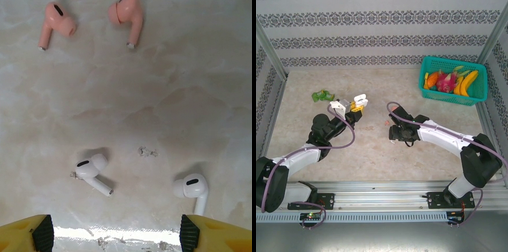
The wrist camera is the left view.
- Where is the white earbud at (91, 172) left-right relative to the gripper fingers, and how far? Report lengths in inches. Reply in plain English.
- The TCP must translate sideways to align with the white earbud at (91, 172), by 0.7 in to the left.
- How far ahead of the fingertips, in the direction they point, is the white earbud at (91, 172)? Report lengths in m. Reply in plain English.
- The forward offset of the white earbud at (91, 172) from the gripper's fingertips along the gripper's axis is 0.061 m.
